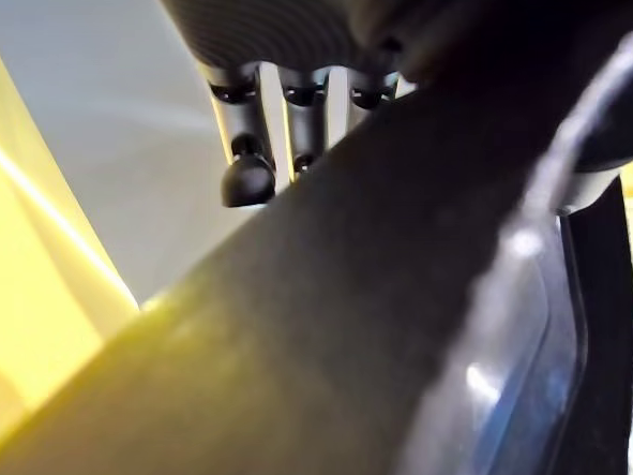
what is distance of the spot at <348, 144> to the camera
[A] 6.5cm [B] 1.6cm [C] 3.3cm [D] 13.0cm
A

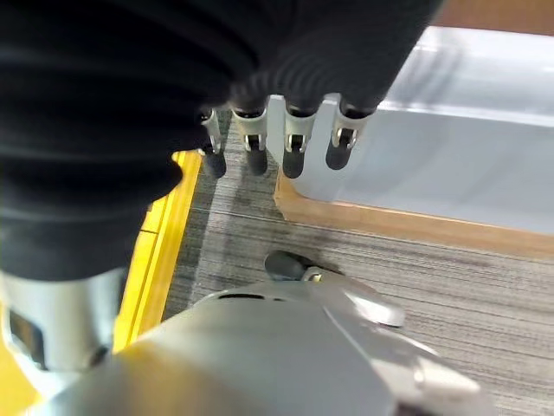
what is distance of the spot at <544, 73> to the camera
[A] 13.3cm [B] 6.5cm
A

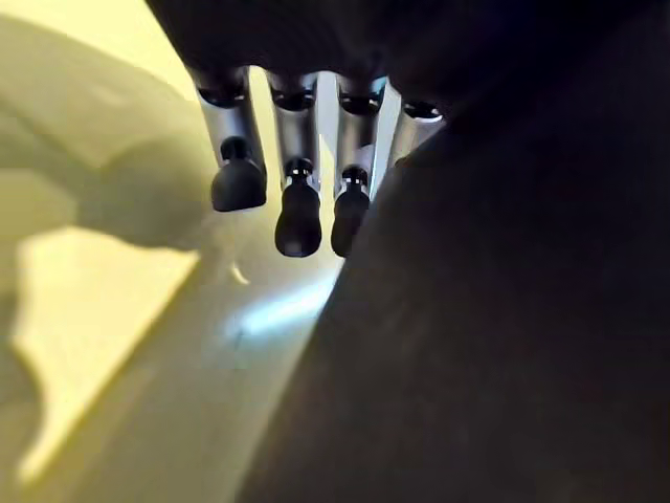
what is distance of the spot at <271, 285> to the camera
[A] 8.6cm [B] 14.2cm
B

